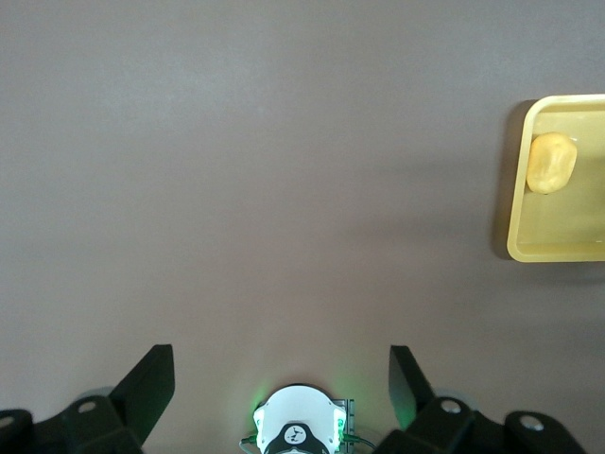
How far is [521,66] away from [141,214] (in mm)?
647

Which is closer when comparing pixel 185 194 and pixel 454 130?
pixel 454 130

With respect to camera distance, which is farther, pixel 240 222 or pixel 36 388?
pixel 36 388

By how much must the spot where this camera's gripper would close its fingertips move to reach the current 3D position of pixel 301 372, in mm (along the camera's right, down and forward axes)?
(2, 210, 541)

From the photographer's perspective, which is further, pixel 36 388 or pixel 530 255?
pixel 36 388

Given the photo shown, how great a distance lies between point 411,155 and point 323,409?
49.7 centimetres

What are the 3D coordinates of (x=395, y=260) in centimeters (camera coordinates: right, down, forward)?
(15.5, 5.1, 63.2)

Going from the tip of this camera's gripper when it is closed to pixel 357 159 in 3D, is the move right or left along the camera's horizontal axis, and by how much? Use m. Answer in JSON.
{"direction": "right", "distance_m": 0.094}

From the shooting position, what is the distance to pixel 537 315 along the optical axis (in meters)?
0.647

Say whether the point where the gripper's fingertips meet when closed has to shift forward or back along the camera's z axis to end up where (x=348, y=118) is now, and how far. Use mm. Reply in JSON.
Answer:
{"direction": "forward", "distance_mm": 407}

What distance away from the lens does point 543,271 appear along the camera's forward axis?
2.050 ft

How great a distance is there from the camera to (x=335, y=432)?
69.4 cm

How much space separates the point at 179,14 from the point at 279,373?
0.635 m

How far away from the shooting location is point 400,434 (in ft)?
0.284

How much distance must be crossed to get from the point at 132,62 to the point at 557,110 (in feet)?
2.137

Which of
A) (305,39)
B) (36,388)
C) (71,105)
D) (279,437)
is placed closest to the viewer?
(305,39)

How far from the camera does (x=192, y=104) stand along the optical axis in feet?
1.886

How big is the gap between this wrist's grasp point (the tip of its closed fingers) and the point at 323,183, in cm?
46.1

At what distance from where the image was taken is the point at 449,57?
0.539 m

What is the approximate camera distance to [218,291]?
0.666 metres

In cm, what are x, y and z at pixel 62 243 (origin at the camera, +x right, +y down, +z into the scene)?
(-43.6, 2.3, 65.3)

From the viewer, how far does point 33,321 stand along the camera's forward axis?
70.2 centimetres

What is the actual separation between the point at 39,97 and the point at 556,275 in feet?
2.977

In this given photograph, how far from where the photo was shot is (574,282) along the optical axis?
2.057ft

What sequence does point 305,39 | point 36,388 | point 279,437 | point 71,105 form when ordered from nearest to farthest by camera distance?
1. point 305,39
2. point 71,105
3. point 279,437
4. point 36,388

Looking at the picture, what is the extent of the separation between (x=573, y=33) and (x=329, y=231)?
45.7 cm

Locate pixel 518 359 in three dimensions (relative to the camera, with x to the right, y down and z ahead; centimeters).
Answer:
(39.5, 23.9, 67.3)
